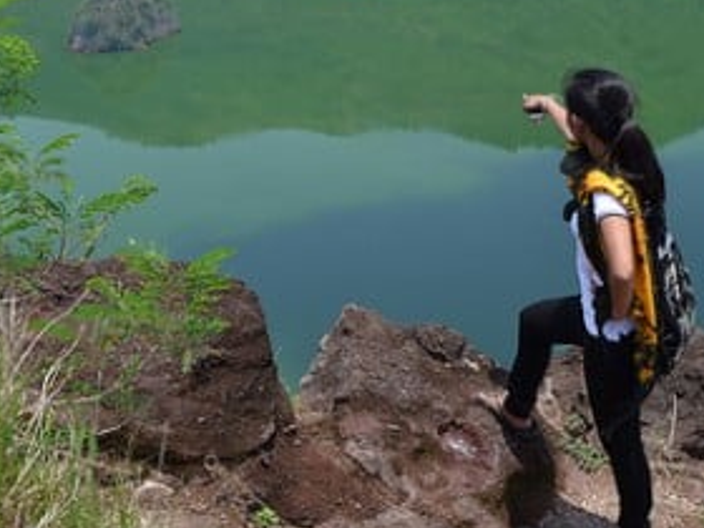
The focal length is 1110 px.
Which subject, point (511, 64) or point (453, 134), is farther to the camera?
point (511, 64)

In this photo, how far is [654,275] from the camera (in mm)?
2696

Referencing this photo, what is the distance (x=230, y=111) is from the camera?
1350 inches

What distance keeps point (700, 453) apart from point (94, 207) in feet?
8.16

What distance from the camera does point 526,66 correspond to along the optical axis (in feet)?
122

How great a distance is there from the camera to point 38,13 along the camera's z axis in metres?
46.9

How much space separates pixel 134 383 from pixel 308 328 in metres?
16.2

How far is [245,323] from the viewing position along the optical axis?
10.7 ft

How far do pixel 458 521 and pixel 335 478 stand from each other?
38 cm

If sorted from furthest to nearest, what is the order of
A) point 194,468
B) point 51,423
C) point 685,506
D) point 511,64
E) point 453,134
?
point 511,64 → point 453,134 → point 685,506 → point 194,468 → point 51,423

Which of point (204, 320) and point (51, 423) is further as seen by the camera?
point (204, 320)

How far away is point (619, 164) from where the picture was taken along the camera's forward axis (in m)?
2.63

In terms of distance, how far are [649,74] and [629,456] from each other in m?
33.2

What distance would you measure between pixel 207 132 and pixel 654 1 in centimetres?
2019

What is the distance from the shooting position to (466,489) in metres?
3.34

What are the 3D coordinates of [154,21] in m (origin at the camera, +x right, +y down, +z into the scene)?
(-7.38, -9.08, 41.30)

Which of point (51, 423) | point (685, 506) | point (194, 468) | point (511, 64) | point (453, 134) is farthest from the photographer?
point (511, 64)

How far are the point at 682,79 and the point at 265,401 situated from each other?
108ft

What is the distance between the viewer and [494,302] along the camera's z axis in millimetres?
20046

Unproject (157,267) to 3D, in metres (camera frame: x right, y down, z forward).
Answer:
(-0.54, 0.01, 3.10)

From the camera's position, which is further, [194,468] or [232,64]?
[232,64]

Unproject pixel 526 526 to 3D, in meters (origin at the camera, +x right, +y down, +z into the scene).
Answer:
(0.52, 0.78, 3.34)

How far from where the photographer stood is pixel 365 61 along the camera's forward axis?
127 feet
